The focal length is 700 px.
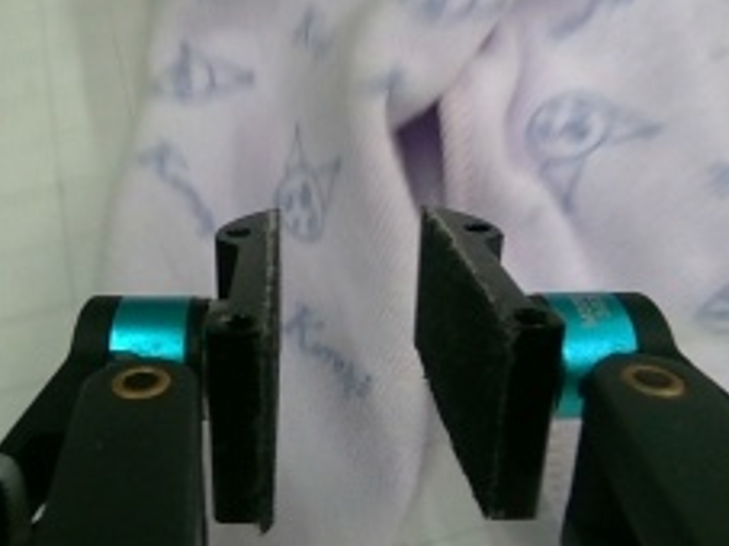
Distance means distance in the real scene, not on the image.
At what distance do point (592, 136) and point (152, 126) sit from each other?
121mm

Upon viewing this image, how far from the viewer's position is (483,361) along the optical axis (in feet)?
0.277

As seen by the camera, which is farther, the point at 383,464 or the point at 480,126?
the point at 480,126

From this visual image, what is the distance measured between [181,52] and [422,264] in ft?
0.389

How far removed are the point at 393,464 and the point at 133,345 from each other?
89 mm

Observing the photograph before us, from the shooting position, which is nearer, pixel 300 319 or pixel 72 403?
pixel 72 403

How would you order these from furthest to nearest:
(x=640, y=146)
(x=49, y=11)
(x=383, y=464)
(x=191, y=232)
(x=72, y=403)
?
(x=49, y=11) → (x=640, y=146) → (x=191, y=232) → (x=383, y=464) → (x=72, y=403)

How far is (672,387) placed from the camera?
73 millimetres

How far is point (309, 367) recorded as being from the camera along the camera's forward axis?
166 millimetres

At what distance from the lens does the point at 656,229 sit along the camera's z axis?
190mm

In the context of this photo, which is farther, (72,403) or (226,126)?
(226,126)

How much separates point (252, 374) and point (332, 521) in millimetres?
85

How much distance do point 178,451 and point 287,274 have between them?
117 millimetres

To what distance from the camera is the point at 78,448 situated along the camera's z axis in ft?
0.191

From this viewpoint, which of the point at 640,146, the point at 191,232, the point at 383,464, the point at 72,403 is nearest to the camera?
the point at 72,403

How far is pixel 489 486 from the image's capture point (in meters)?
0.083

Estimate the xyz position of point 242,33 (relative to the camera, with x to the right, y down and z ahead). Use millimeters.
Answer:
(-36, -70, 199)

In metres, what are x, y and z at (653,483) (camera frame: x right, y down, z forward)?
(0.023, 0.017, 0.061)

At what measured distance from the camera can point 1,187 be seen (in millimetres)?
187

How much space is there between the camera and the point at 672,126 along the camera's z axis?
0.675ft

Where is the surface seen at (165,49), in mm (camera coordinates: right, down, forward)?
(-58, -65, 196)

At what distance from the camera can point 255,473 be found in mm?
79

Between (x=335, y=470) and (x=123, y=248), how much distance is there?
7.5 cm
